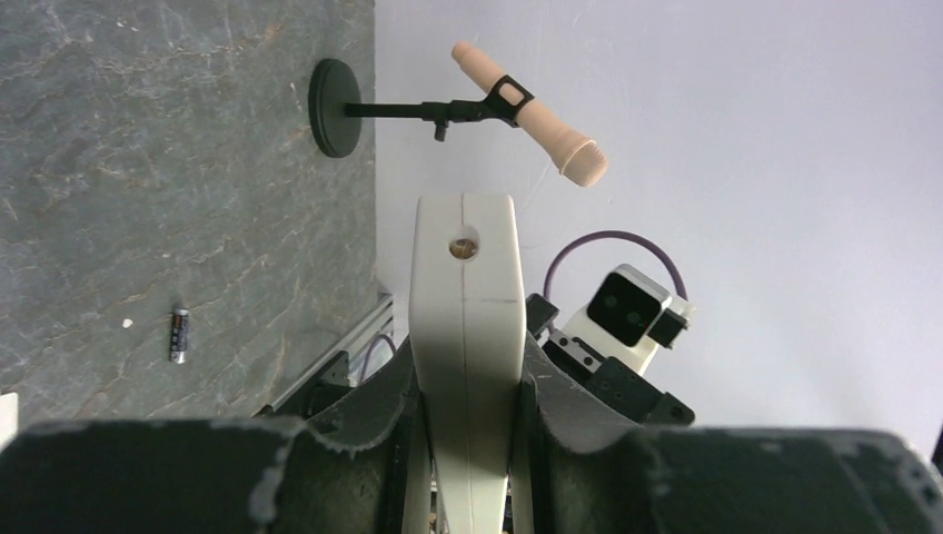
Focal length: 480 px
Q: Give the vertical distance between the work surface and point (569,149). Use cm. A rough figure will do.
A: 29 centimetres
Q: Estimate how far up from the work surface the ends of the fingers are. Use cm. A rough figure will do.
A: 26 centimetres
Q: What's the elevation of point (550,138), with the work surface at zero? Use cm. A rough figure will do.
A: 27 centimetres
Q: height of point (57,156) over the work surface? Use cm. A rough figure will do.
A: 0 centimetres
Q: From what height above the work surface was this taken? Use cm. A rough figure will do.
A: 28 centimetres
